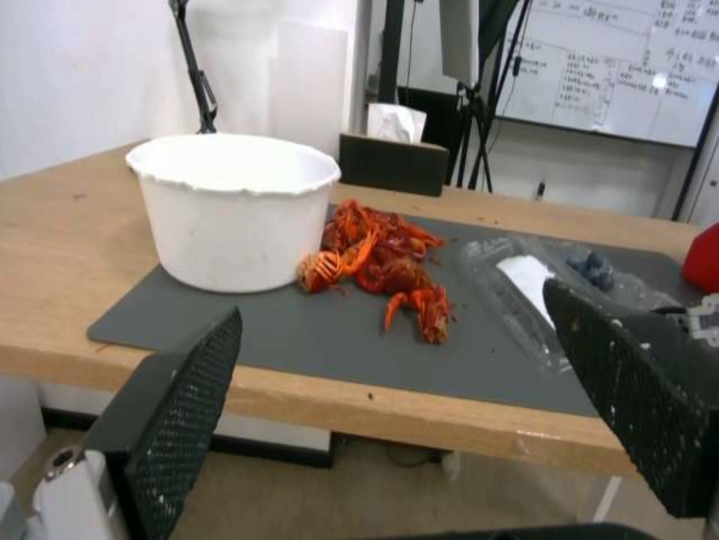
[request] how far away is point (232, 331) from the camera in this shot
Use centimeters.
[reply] That's 11.0 centimeters.
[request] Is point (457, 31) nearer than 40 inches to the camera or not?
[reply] no
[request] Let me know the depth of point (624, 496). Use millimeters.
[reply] That's 1223 millimeters.
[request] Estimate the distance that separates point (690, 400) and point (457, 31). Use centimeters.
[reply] About 148.0 centimeters.
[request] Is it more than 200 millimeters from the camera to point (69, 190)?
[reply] yes
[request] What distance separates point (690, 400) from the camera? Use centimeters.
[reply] Roughly 6.5 centimeters.
